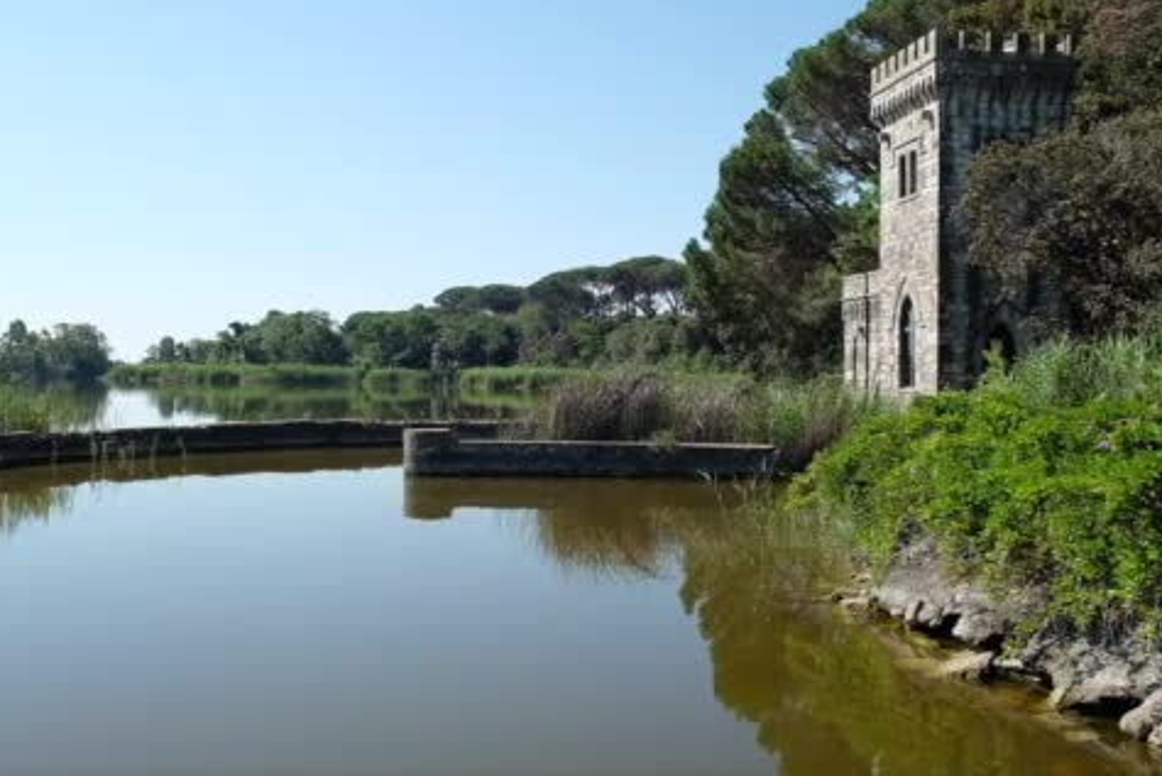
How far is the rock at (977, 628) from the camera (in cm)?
694.1
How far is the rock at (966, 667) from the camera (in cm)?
640.8
